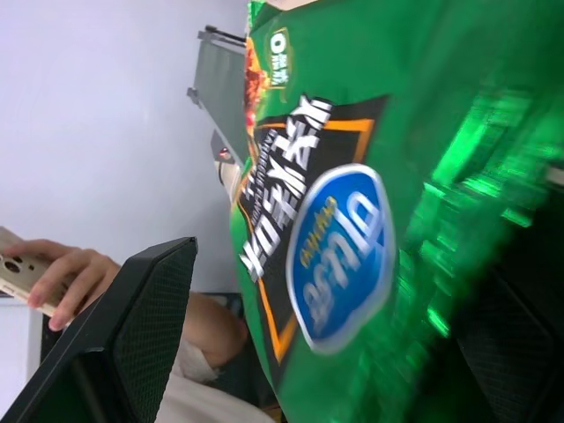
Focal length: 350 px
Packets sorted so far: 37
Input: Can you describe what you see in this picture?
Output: A shiny packet with a blue oval logo fills much of the view between dark gripper fingers, while a person's hand holds a phone in front of a pale wall at the left.
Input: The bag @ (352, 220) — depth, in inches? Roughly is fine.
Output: 4
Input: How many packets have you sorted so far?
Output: 37 packets
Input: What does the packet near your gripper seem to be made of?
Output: It seems to be made of thin, shiny plastic or foil film.
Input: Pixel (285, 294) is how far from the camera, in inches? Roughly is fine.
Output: 5
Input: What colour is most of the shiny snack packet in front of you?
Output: Green
